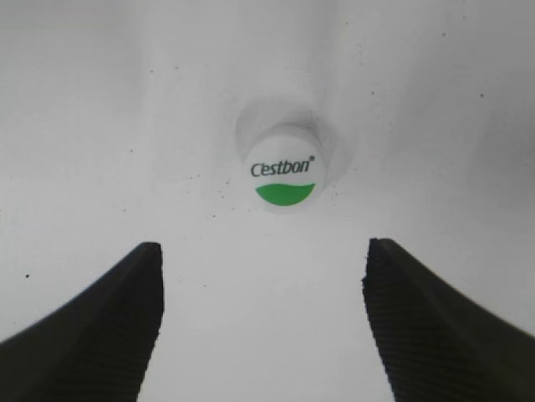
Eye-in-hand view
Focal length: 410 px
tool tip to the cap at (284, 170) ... 0.032 m
